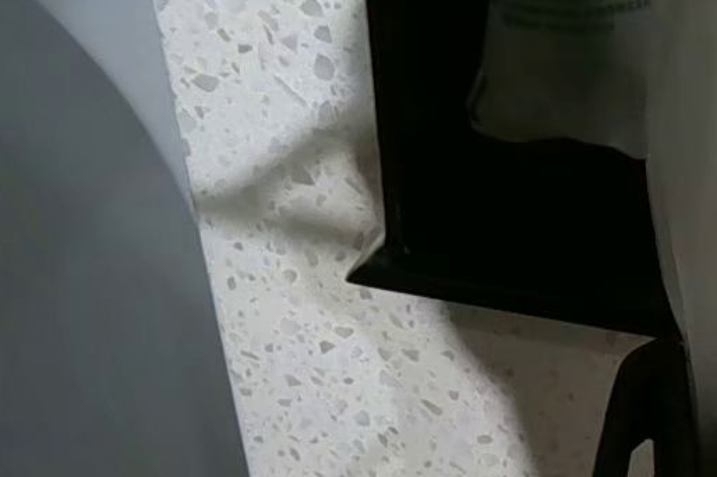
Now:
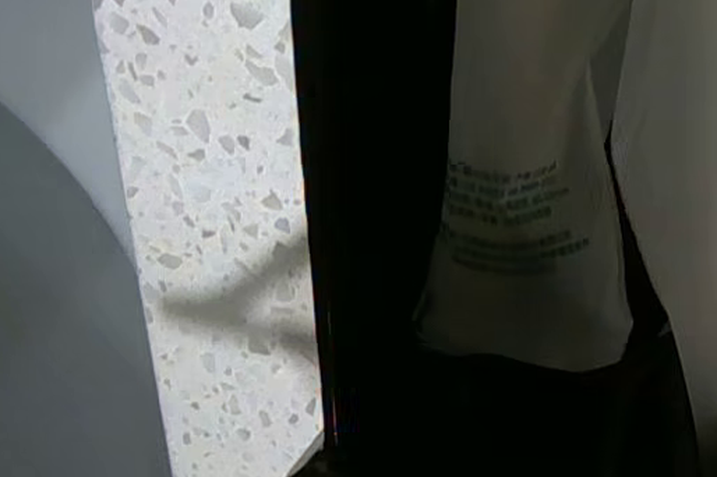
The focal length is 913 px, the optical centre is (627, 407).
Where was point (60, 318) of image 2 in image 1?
[90, 231]
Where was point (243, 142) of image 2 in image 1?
out of view
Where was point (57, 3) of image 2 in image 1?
out of view
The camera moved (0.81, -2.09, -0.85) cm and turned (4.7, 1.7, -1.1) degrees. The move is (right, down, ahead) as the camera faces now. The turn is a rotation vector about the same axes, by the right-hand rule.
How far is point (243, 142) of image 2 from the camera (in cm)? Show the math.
Match in image 1: out of view, so can't triangulate
Depth ≈ 17.8 cm
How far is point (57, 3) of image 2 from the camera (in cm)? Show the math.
Match in image 1: out of view, so can't triangulate
Depth ≈ 41.4 cm
